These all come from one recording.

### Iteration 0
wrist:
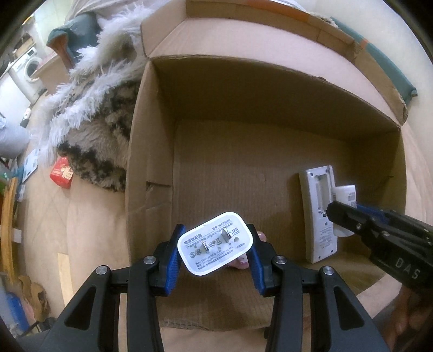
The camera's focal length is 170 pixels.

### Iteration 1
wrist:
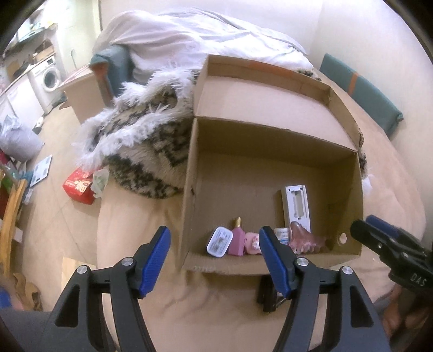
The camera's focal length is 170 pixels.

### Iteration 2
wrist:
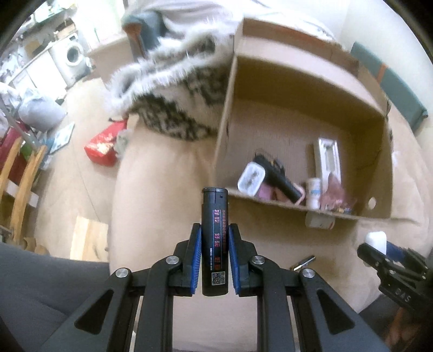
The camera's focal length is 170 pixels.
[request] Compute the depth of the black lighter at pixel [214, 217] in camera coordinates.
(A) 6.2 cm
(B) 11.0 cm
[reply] B
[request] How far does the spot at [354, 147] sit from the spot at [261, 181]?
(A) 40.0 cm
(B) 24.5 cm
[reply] B
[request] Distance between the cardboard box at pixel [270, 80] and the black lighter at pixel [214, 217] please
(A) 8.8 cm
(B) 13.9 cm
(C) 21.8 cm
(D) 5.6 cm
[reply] C
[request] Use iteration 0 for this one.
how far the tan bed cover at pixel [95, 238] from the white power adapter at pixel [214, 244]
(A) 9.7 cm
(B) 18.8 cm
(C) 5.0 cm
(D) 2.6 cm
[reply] B
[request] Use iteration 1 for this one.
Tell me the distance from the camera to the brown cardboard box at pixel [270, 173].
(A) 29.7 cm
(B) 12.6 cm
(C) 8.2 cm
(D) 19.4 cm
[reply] A
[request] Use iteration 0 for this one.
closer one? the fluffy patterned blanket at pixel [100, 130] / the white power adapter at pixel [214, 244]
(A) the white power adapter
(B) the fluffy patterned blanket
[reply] A
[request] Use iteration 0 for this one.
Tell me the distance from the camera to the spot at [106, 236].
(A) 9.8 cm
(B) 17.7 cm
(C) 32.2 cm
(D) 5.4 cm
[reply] B
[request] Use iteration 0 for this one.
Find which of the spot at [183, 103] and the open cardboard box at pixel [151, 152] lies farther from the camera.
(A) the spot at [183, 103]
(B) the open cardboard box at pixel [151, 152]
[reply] A
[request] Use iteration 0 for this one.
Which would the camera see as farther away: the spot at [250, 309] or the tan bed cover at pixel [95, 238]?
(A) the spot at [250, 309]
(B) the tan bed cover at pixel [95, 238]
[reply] B
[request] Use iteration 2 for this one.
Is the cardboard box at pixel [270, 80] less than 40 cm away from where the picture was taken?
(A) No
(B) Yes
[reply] B
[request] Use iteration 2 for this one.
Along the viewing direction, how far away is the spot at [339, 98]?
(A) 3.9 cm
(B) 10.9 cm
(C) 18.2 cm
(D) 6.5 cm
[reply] C
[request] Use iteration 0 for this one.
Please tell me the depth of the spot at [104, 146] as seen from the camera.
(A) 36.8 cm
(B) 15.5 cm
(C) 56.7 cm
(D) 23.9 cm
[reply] B
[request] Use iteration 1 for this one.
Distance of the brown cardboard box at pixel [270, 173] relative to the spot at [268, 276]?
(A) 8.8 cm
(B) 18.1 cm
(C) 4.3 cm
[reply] B
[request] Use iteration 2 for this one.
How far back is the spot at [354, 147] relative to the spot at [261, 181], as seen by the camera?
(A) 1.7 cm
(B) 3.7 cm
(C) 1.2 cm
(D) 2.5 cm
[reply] B
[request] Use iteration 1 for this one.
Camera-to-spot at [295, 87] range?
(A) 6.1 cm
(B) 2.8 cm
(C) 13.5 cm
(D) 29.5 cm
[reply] D
